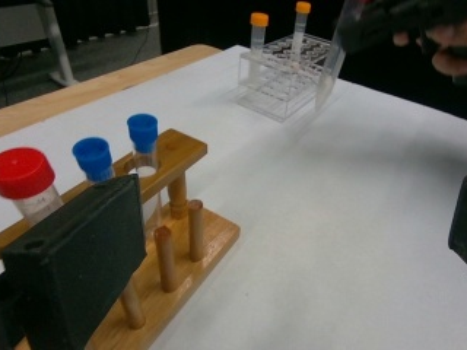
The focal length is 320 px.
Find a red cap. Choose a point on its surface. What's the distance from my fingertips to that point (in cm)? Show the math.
Where the fingertips would meet: pixel (296, 193), depth ≈ 11.2 cm
Red cap: pixel (18, 169), depth ≈ 12.3 cm
Forward = object depth - fingertip depth = 12.3 - 11.2 = 1.1 cm
Right of the fingertips ≈ -10.8 cm
Down from the fingertips ≈ -0.9 cm
Straight-line distance = √(forward² + right² + down²) = √(1.1² + (-10.8)² + (-0.9)²) = 10.9 cm
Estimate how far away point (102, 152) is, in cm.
15.5
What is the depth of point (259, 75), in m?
0.43
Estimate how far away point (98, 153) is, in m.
0.15
